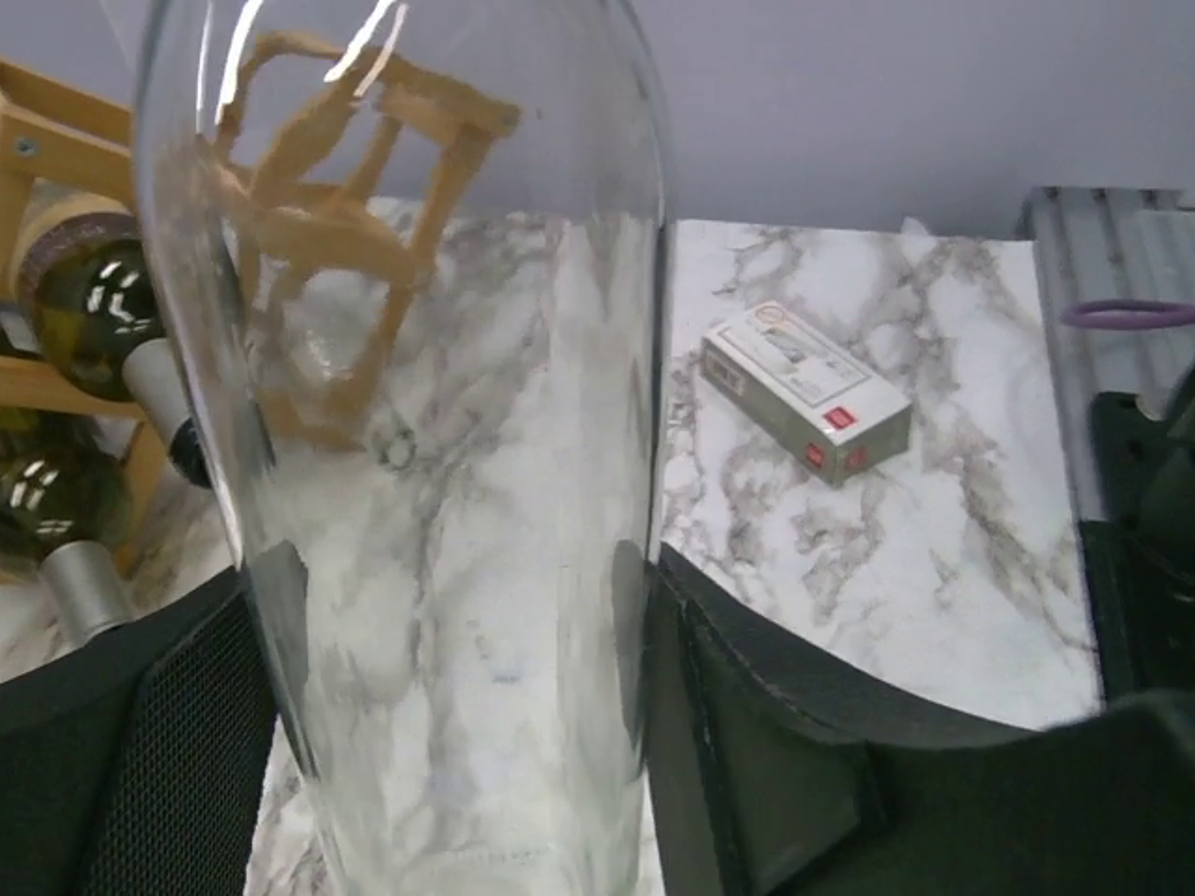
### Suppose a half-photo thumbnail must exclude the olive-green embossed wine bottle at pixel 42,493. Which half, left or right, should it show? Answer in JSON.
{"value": "right"}

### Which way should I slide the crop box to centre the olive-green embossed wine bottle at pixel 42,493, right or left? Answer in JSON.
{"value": "left"}

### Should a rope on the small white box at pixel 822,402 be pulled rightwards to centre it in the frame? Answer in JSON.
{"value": "no"}

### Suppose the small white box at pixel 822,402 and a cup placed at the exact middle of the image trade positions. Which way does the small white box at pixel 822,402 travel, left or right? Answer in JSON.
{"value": "left"}

